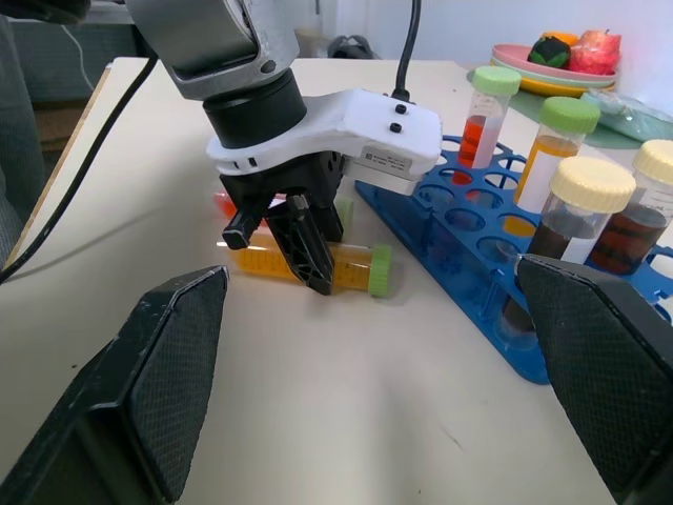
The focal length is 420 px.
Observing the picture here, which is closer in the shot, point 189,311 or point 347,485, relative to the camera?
point 189,311

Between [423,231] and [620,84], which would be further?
[620,84]

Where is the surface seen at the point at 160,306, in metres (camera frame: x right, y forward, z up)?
(-0.029, 0.071, -0.010)

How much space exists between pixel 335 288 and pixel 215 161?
0.363 ft

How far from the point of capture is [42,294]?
0.247 meters

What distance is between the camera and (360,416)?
200mm

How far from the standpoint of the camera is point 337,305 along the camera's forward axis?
0.852ft

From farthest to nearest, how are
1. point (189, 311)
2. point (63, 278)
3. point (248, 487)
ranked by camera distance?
point (63, 278) > point (248, 487) > point (189, 311)

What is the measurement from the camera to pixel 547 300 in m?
0.088

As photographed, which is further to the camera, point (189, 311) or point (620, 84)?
point (620, 84)

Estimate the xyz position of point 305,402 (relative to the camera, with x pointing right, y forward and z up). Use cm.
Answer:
(-1.2, 20.4, -7.5)

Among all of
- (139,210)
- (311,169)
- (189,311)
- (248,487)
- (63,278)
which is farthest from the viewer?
(139,210)

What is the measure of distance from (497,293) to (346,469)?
0.130m

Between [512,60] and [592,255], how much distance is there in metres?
0.542

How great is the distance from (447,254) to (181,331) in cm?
22.8

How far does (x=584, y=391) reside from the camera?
0.074 m

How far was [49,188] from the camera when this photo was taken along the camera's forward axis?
0.343 metres

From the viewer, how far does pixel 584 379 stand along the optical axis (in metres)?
0.074

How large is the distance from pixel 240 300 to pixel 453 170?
20.5cm

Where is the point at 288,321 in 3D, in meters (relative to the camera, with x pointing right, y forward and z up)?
(-0.025, 0.246, -0.042)

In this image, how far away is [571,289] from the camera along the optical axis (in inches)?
3.11

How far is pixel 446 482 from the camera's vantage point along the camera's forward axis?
0.178 m

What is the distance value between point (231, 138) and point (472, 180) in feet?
0.662
